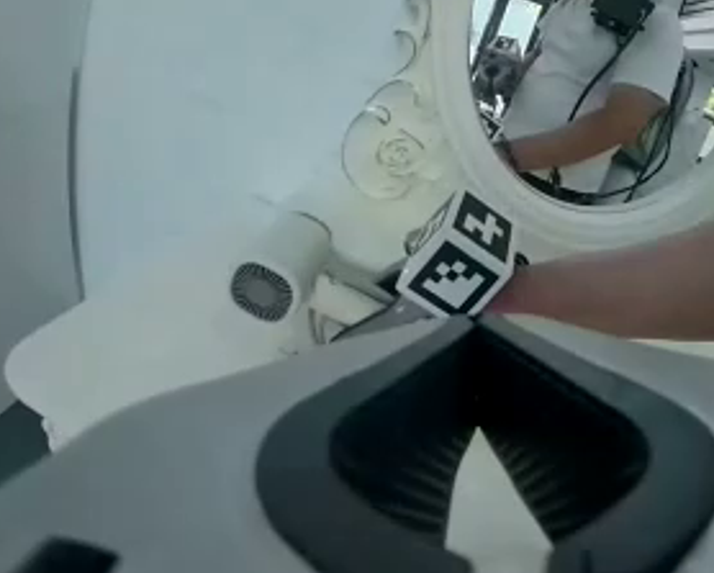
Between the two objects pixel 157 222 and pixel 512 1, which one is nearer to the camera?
pixel 512 1

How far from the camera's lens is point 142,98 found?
70.5cm

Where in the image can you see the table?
[104, 350]

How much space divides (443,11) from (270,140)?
337 mm

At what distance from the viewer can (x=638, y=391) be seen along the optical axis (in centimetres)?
6.8

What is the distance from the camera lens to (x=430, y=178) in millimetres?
538

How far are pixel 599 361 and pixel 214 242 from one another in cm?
65.3

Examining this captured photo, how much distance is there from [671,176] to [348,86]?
0.517 metres

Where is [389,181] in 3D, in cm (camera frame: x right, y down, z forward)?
(4.4, -15.0, 55.5)

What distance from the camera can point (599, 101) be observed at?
0.435 meters

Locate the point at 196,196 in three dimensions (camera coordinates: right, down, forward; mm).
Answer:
(-313, -156, 746)

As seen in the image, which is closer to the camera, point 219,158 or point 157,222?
point 219,158

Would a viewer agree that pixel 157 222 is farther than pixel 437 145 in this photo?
Yes

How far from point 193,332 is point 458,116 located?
561 millimetres

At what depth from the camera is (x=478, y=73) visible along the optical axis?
0.451 meters

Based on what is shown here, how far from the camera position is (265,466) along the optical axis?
0.217 feet

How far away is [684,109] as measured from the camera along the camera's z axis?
0.397 m

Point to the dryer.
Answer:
(273, 283)

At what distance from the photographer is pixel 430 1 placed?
1.312 ft
